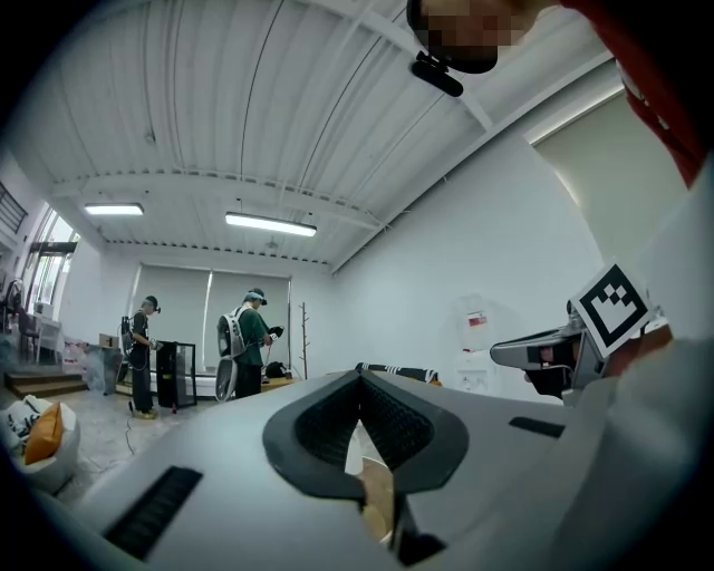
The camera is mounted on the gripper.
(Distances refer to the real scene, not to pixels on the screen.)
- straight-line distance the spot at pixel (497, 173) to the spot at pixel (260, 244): 12.0 feet.
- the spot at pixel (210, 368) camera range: 7.8 feet.
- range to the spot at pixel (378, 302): 8.5 feet.
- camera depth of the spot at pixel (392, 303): 7.7 feet.
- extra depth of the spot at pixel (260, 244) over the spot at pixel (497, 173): 5.7 feet.
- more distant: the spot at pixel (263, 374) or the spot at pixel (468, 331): The spot at pixel (263, 374).
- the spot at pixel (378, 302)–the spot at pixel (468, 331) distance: 5.0 feet.
